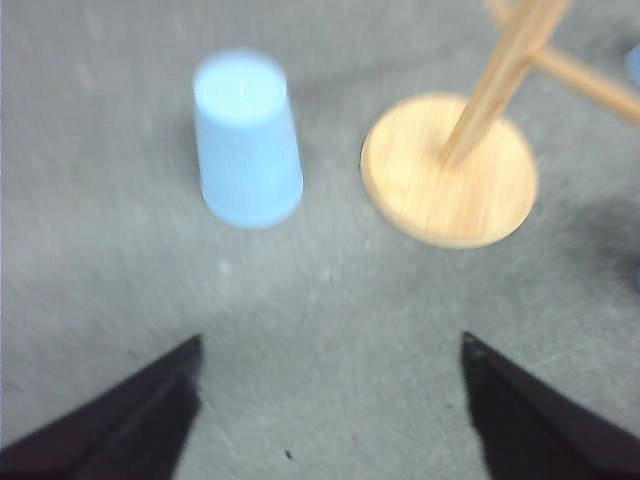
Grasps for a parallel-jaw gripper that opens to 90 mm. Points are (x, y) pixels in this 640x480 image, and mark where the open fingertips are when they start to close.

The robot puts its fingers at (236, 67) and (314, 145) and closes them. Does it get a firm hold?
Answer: Yes

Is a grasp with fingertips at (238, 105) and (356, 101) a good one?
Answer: No

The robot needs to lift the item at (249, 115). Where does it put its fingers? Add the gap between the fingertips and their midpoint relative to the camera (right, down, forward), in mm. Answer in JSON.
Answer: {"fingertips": [[182, 135], [307, 124]], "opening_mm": 84, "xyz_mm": [-59, -74, 308]}

